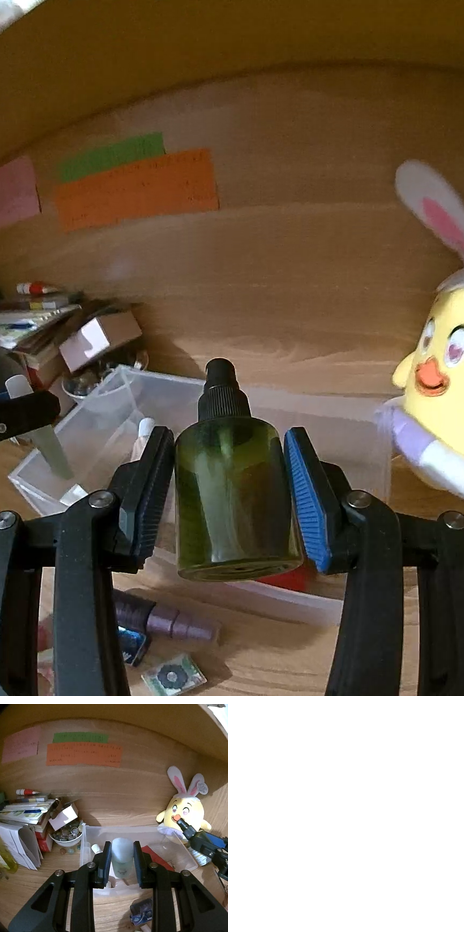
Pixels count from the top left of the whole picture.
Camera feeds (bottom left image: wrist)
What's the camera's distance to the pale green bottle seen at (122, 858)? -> The pale green bottle seen at (122, 858) sits about 11 cm away.
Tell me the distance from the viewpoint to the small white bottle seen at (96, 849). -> Estimated at 27 cm.
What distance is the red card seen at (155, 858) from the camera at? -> About 27 cm.
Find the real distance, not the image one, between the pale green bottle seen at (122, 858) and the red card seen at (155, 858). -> Straight line: 20 cm.
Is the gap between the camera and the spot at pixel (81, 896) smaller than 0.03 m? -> No
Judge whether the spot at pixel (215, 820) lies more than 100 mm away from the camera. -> Yes
